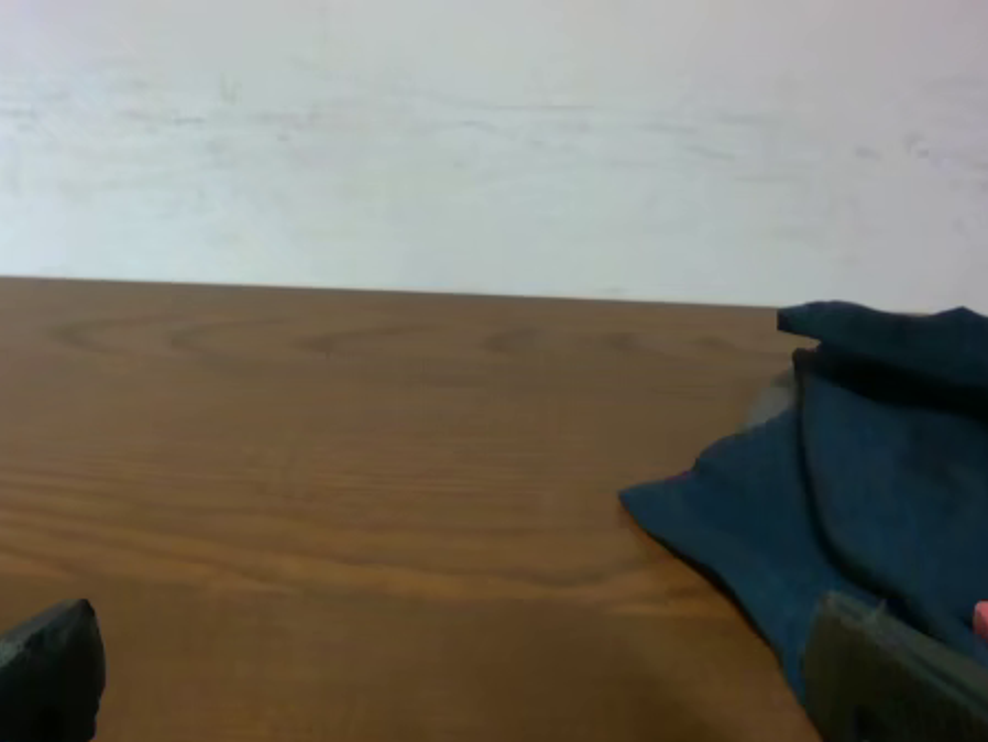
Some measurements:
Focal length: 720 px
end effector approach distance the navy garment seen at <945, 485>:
218 millimeters
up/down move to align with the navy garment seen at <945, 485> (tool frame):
109 millimeters down
